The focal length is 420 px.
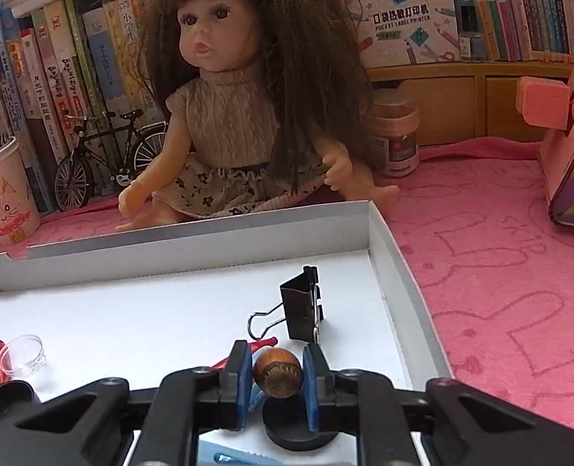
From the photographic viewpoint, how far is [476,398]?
3.07 inches

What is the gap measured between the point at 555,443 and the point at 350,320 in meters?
0.157

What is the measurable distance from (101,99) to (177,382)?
413 millimetres

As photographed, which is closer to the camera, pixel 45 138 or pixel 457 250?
pixel 457 250

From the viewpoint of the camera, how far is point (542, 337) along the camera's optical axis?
17.9 cm

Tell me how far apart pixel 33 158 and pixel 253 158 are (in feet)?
0.900

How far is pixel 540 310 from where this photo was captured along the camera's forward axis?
7.66 inches

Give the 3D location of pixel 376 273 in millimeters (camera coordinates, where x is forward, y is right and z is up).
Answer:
(242, 52, -23)

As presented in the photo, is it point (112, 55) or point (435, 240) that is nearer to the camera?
point (435, 240)

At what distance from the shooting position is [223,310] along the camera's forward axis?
0.762 feet

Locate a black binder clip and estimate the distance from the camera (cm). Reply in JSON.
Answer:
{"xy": [302, 307], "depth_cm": 19.2}

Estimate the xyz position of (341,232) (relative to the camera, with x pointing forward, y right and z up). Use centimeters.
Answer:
(26.1, 3.4, 0.0)

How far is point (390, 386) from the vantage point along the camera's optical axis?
3.53 inches

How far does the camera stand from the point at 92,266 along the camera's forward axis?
271mm

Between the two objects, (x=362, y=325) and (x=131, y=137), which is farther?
(x=131, y=137)

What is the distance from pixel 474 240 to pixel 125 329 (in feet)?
0.749

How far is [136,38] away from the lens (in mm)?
387

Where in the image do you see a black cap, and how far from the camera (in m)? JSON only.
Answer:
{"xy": [296, 431], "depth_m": 0.151}

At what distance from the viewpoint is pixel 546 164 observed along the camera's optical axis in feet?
0.932
